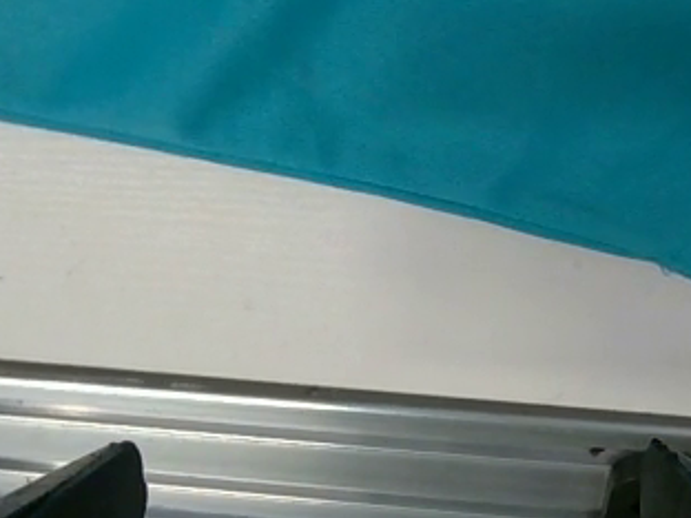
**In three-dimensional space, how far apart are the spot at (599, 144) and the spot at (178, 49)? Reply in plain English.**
Taking depth into account, the spot at (599, 144) and the spot at (178, 49) are 10.0 cm apart.

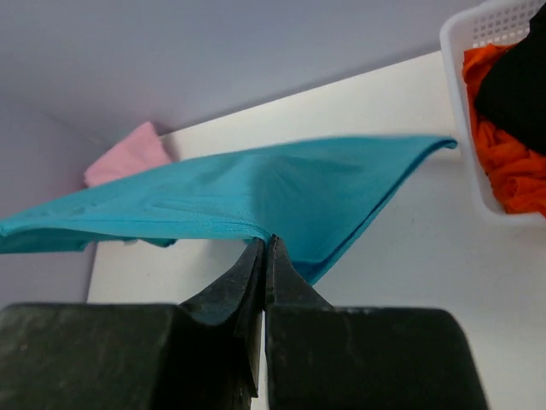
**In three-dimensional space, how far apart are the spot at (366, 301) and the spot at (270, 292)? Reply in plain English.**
Taking depth into account, the spot at (366, 301) and the spot at (270, 292) are 51.0 cm apart.

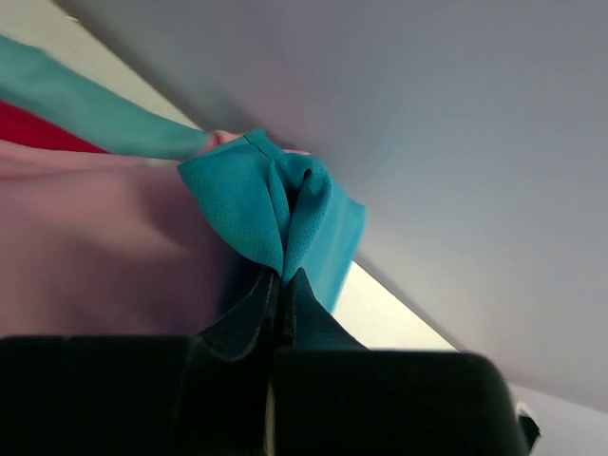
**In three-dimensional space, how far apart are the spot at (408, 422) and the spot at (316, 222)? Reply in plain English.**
Taking depth into account, the spot at (408, 422) and the spot at (316, 222) are 11.8 cm apart.

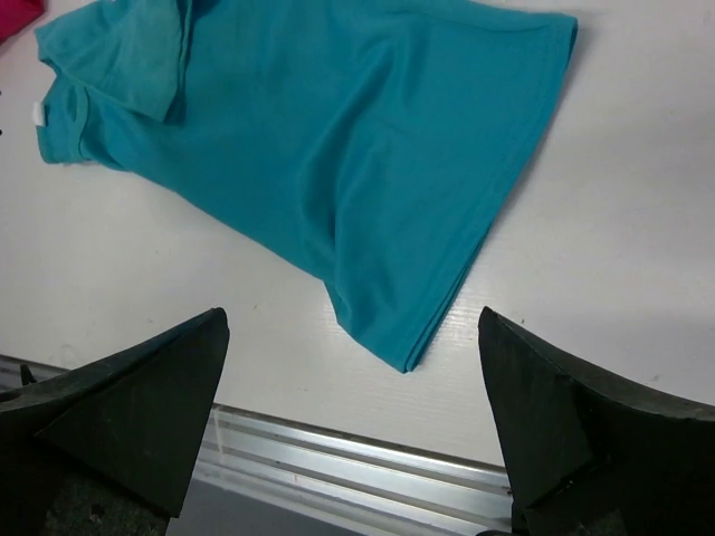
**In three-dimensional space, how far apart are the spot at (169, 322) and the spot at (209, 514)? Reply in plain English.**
Taking depth into account, the spot at (169, 322) and the spot at (209, 514) are 22.2 cm apart.

